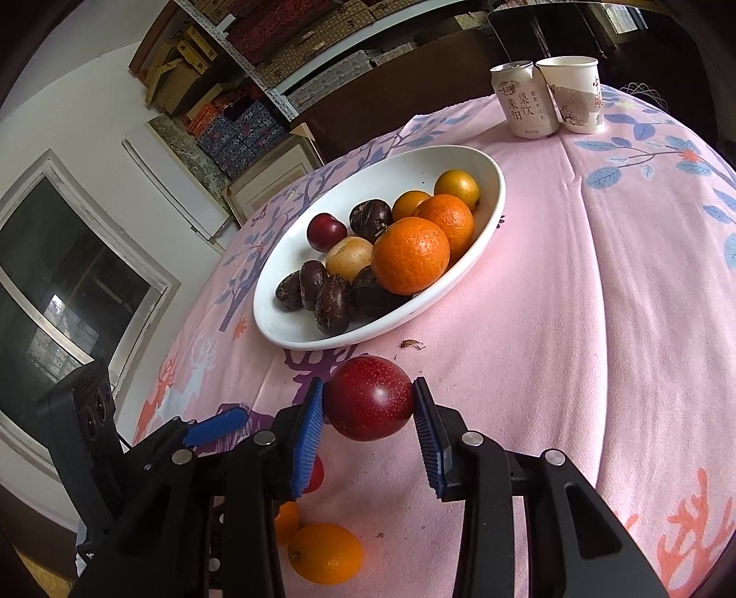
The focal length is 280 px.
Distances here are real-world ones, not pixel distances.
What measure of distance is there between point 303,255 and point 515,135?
0.975ft

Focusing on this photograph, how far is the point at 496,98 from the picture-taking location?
1.118 feet

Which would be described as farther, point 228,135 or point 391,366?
point 228,135

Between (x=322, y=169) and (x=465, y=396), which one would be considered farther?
(x=322, y=169)

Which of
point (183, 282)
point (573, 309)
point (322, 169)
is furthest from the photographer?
point (183, 282)

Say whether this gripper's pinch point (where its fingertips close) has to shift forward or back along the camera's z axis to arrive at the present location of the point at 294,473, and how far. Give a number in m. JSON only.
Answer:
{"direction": "back", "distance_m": 0.062}

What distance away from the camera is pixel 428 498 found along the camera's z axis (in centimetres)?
11.6

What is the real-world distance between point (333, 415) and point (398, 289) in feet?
0.25

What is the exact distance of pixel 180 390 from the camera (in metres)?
0.34

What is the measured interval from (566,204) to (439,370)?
15.8 cm

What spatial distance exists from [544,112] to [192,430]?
0.45 meters

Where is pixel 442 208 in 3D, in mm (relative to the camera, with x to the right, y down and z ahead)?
(45, -65, 164)

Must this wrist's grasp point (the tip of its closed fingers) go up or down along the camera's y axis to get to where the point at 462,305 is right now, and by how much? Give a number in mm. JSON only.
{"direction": "up", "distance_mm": 42}

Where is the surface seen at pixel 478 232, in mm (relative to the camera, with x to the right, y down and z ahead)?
(69, -52, 168)

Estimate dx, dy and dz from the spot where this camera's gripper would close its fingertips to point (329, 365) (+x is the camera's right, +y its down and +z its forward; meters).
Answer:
(-0.031, 0.002, 0.079)

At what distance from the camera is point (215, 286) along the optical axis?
49.3 cm

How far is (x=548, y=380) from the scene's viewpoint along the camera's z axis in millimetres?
117

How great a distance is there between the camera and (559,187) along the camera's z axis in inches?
6.97

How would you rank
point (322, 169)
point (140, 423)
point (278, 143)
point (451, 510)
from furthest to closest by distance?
1. point (278, 143)
2. point (322, 169)
3. point (140, 423)
4. point (451, 510)

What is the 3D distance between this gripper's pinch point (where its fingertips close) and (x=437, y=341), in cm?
6.0

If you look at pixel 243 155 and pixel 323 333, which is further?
pixel 243 155

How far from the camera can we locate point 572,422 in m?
0.10

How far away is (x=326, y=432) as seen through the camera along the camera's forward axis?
173 mm

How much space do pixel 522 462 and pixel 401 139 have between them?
0.48m

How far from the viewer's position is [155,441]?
159mm

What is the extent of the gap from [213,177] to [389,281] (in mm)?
1673

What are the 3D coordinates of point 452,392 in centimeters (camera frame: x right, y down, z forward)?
(4.5, 4.2, 14.5)
